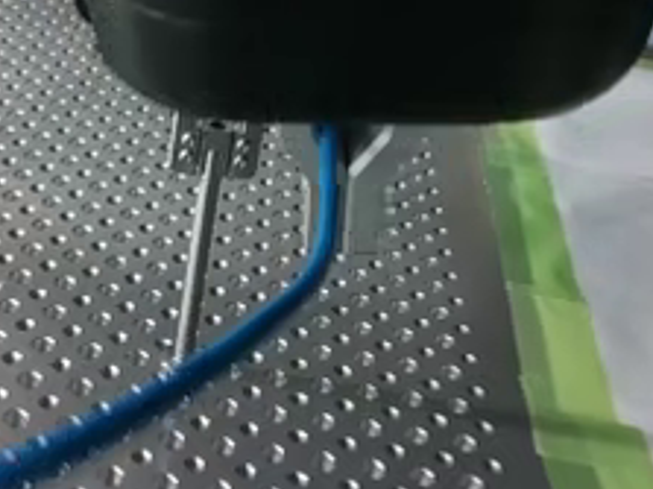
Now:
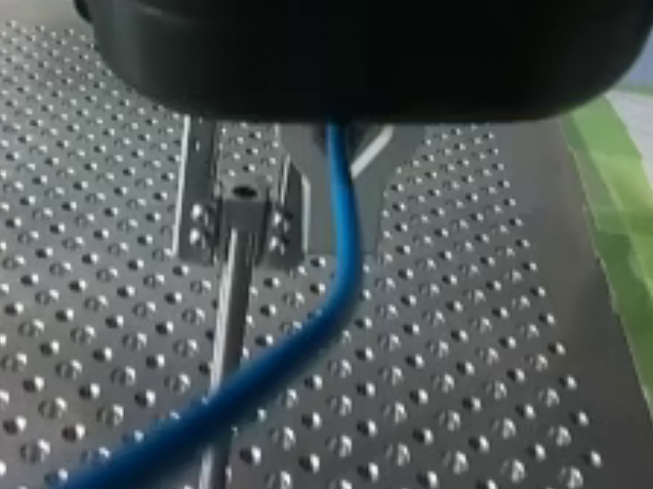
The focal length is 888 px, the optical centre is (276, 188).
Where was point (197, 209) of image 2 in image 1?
[186, 136]
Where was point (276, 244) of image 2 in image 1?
[238, 161]
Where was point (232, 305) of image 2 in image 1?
[206, 203]
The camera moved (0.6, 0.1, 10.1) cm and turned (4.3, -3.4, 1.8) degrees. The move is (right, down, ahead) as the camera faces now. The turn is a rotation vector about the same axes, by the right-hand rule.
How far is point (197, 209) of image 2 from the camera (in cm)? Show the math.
In image 1: (186, 136)
Lens distortion: small
With the camera's turn undone = (186, 136) rotated by (-4.3, 3.4, -1.8) degrees = (239, 205)
Parallax in x = 239 - 197 = 42 px
Pixels from centre = 239 - 276 = -37 px
Depth = (focal length * move right - pixels from centre * move ahead) / parallax = (888 * 0.6 - (-37) * 10.1) / 42 = (532.8 - (-373.7)) / 42 = 906.5 / 42 = 21.6 cm
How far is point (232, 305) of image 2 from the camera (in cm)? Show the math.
In image 1: (206, 203)
Lens distortion: small
With the camera's turn undone = (206, 203) rotated by (-4.3, 3.4, -1.8) degrees = (260, 271)
Parallax in y = 271 - 305 = -34 px
Pixels from centre = 271 - 188 = 83 px
Depth = (focal length * move down - pixels from centre * move ahead) / parallax = (888 * 0.1 - 83 * 10.1) / (-34) = (88.8 - 838.3) / (-34) = -749.5 / (-34) = 22.0 cm
